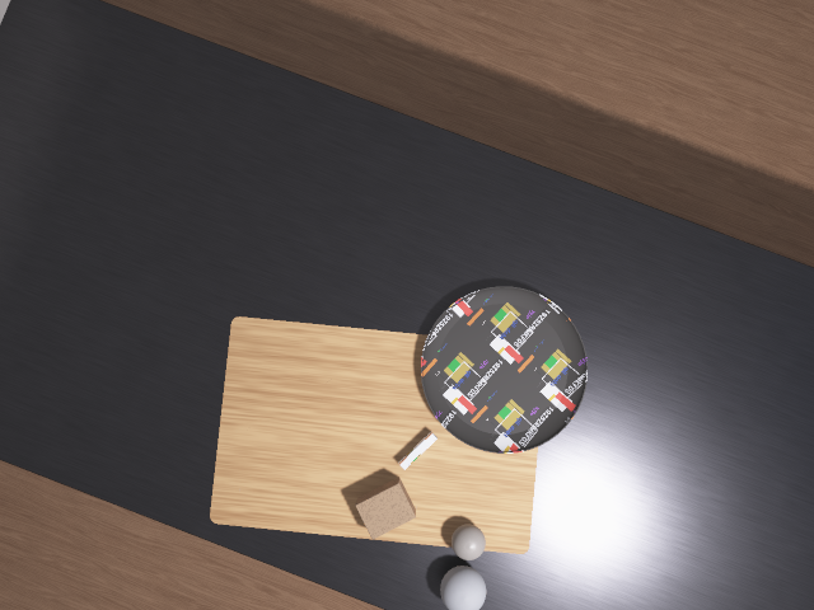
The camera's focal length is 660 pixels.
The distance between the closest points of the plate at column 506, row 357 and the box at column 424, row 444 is 0.019 m.
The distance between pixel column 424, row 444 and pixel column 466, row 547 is 0.156 m.
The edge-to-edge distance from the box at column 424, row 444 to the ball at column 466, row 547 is 0.115 m.
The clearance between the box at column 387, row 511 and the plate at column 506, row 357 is 0.101 m.
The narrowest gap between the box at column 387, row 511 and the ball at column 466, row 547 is 0.062 m.
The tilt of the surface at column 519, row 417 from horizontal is 0°.
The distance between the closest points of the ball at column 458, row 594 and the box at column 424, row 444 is 0.158 m.
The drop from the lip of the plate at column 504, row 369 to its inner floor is 0.019 m.
